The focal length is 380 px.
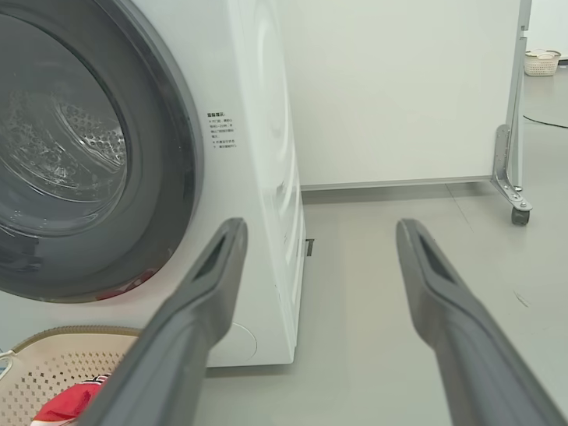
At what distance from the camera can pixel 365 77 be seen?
1019mm

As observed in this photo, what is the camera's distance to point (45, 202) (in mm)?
610

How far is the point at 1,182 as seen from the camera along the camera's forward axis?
594mm

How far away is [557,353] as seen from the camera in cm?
63.6

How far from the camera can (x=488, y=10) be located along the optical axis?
2.859 ft

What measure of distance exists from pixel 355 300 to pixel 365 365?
184 millimetres

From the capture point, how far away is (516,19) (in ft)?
2.838

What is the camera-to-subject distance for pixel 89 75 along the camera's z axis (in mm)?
463

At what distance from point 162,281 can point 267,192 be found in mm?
222

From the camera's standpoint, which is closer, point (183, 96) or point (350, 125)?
point (183, 96)

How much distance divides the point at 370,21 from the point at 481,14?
10.23 inches

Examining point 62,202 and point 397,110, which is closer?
point 62,202

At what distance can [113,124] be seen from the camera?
0.504 m

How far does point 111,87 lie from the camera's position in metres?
0.446

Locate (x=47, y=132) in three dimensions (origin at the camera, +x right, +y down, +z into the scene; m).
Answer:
(-0.329, -0.112, 0.547)

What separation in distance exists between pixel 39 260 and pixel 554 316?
91.6cm

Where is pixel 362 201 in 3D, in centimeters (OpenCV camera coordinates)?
(26.4, -4.0, 128.5)

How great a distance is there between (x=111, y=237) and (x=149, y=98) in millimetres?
214

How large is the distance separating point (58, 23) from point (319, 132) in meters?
0.781

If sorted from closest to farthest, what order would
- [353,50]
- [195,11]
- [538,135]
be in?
[195,11], [353,50], [538,135]

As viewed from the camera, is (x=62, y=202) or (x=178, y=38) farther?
(x=62, y=202)

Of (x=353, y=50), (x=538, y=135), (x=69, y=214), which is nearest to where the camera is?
(x=69, y=214)

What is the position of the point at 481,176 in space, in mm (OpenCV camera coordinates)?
(602, -113, 1133)
